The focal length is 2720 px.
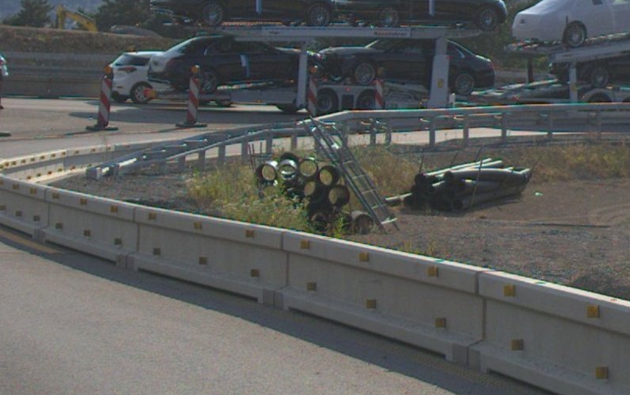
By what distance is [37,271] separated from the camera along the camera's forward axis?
2127 cm

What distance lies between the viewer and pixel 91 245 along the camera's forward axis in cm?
2437

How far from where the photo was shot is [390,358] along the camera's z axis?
14941 mm

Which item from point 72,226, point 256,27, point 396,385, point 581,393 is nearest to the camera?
point 581,393

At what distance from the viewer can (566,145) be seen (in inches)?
2543

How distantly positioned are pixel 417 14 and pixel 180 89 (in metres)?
7.05

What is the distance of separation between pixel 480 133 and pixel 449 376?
2024 inches

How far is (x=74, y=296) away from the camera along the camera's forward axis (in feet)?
61.8

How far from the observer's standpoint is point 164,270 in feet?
70.9

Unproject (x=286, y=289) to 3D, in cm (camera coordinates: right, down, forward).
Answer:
(-20, 61, 1839)

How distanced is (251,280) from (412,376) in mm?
5353

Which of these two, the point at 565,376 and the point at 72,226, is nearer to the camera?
the point at 565,376

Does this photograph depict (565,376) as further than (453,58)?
No

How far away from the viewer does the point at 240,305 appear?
18.4 meters

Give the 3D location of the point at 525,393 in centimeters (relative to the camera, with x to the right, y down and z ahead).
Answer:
(102, 95, 1321)

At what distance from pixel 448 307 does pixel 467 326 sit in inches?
13.9

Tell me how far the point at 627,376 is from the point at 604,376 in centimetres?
61

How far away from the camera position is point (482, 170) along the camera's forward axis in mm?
53306

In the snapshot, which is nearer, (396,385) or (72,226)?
(396,385)

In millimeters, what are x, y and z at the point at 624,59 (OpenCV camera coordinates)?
(9007, -3979, 78865)

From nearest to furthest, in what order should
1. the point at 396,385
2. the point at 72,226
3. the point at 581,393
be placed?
the point at 581,393, the point at 396,385, the point at 72,226

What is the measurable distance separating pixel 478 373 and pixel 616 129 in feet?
169

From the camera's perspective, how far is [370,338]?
630 inches
